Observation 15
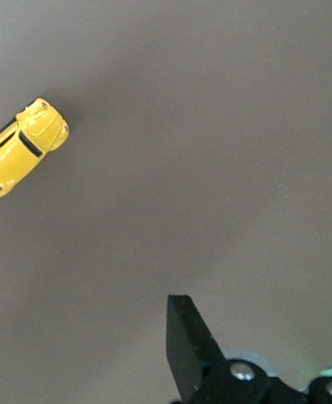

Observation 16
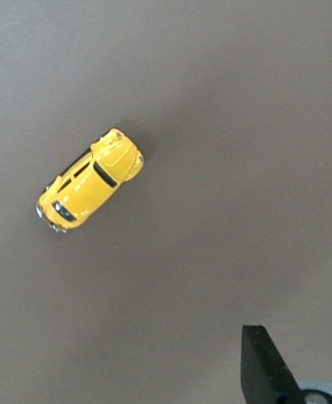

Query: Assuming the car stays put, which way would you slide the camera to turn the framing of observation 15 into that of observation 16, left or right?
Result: Left.
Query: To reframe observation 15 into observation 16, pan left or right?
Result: Left.
